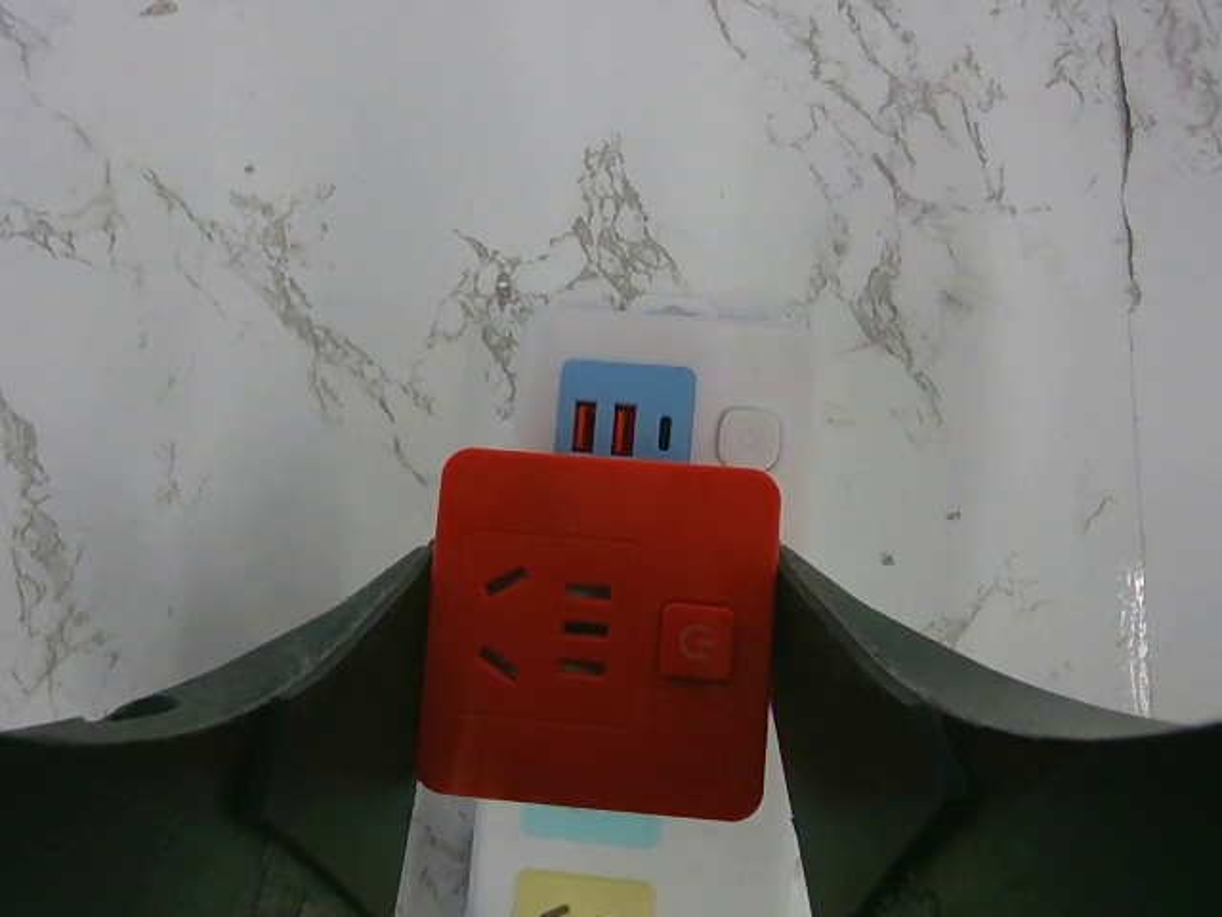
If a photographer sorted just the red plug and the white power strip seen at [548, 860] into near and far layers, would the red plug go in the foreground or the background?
The foreground
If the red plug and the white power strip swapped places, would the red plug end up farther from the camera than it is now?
Yes
